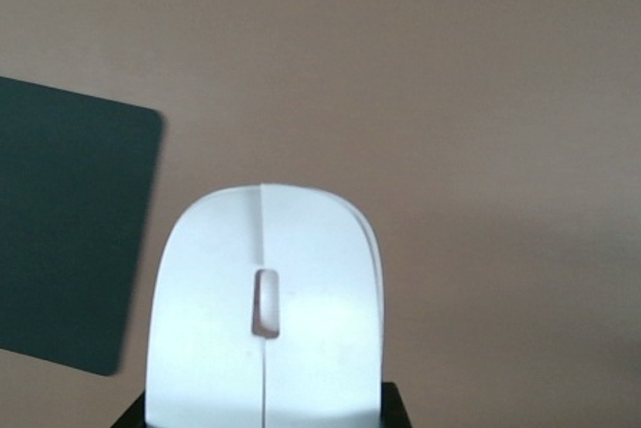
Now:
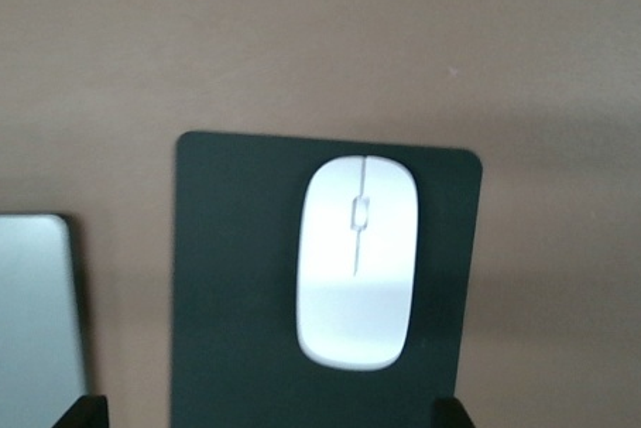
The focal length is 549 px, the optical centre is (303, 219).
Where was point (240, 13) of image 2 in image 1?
out of view
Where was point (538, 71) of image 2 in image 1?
[211, 61]
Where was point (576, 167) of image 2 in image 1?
[231, 132]
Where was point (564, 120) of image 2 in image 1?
[225, 98]
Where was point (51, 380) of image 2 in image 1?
out of view
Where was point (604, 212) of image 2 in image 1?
[248, 167]
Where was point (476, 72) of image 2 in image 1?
[170, 57]
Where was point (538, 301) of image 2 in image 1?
hidden
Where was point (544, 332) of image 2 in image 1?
hidden
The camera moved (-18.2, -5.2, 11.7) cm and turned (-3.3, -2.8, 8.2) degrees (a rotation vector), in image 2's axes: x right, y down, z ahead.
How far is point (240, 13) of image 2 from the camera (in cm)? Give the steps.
In image 1: out of view, so can't triangulate
Depth ≈ 28.4 cm
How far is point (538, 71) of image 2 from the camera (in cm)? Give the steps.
In image 1: (211, 61)
Lens distortion: small
Without the rotation = (211, 61) rotated by (3.3, 2.8, -8.2) degrees = (213, 41)
Disparity in x = 213 − 538 = -325 px
Pixels from centre = 213 − 303 = -90 px
Depth = (focal length × move right − pixels from centre × move ahead) ÷ disparity = (549 × (-18.2) − (-90) × 11.7) ÷ (-325) = (-9991.8 − (-1053)) ÷ (-325) = -8938.8 ÷ (-325) = 27.5 cm
